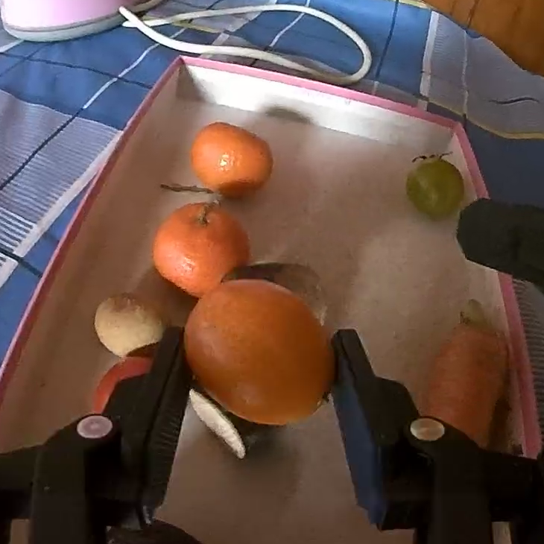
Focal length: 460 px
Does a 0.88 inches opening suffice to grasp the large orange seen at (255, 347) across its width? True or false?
False

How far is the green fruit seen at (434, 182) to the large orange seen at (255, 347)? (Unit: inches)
6.8 inches

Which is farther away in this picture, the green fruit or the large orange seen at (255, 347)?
The green fruit

